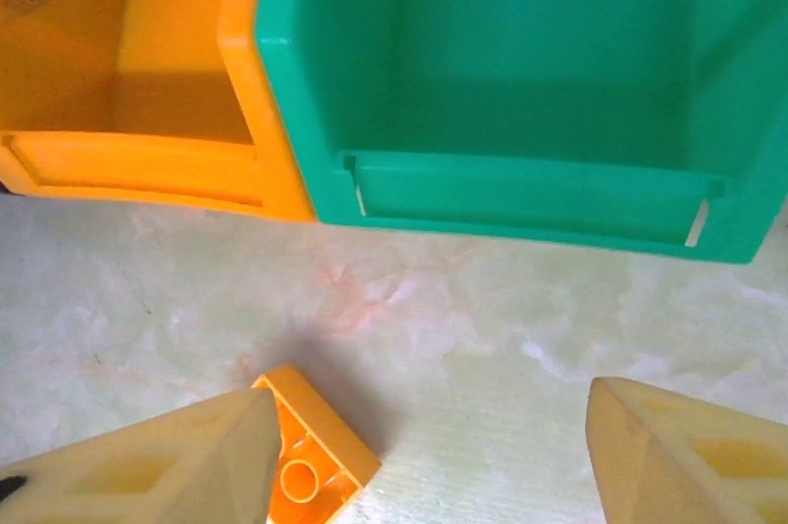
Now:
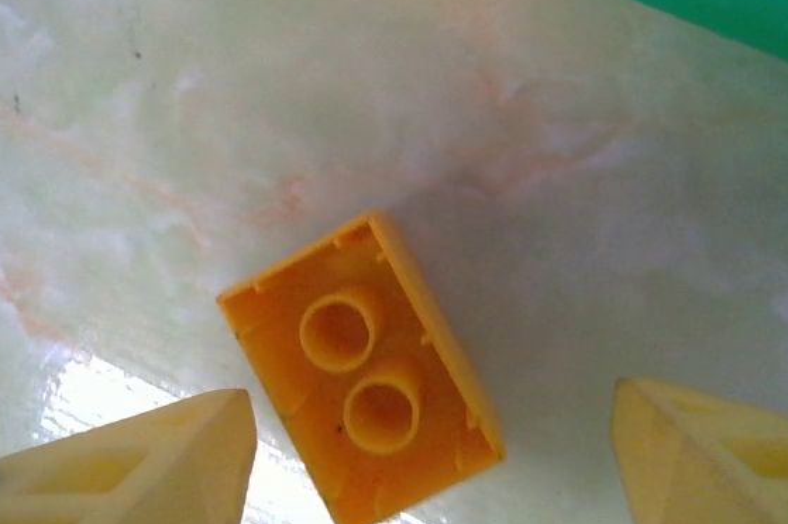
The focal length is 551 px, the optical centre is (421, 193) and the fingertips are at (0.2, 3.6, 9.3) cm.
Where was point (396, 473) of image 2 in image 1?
[313, 512]
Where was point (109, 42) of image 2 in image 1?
[133, 310]
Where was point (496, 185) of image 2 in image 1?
[348, 326]
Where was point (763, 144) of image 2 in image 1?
[487, 257]
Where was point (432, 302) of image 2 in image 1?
[321, 408]
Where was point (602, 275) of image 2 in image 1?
[420, 362]
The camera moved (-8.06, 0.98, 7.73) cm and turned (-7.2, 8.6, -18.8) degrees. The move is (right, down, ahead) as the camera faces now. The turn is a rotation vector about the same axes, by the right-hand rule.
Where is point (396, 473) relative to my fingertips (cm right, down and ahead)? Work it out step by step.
Match in image 1: (313, 512)
Lens distortion: small
Without the rotation = (313, 512) rotated by (7.2, -8.6, 18.8) degrees = (147, 377)
Parallax in x = 147 - 396 = -249 px
Pixels from centre = 147 - 421 = -274 px
Depth = (focal length · move right - pixels from centre · move ahead) / parallax = (551 · (-8.06) - (-274) · 7.73) / (-249) = (-4441.06 - (-2118.02)) / (-249) = -2323.04 / (-249) = 9.3 cm
Right of the camera = (x - centre x) · depth / focal length = (396 - 421) · 9.3 / 551 = -0.4 cm
Down from the camera = (y - centre y) · depth / focal length = (473 - 193) · 9.3 / 551 = 4.7 cm
Offset = (right, down, depth) - fingertips = (-0.4, 4.7, 9.3) - (0.2, 3.6, 9.3) = (-0.6, 1.1, 0.0) cm
Would closing now pinch that exact spot? maybe
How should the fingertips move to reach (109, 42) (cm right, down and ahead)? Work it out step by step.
Match in image 1: (133, 310)
Lens distortion: small
Without the rotation = (133, 310) rotated by (7.2, -8.6, 18.8) degrees = (8, 127)
Parallax in x = 8 - 109 = -101 px
Pixels from centre = 8 - 421 = -413 px
Depth = (focal length · move right - pixels from centre · move ahead) / parallax = (551 · (-8.06) - (-413) · 7.73) / (-101) = (-4441.06 - (-3192.49)) / (-101) = -1248.57 / (-101) = 12.4 cm
Right of the camera = (x - centre x) · depth / focal length = (109 - 421) · 12.4 / 551 = -7.0 cm
Down from the camera = (y - centre y) · depth / focal length = (42 - 193) · 12.4 / 551 = -3.4 cm
Offset = (right, down, depth) - fingertips = (-7.0, -3.4, 12.4) - (0.2, 3.6, 9.3) = (-7.2, -7.0, 3.1) cm
Would closing now pinch that exact spot? no
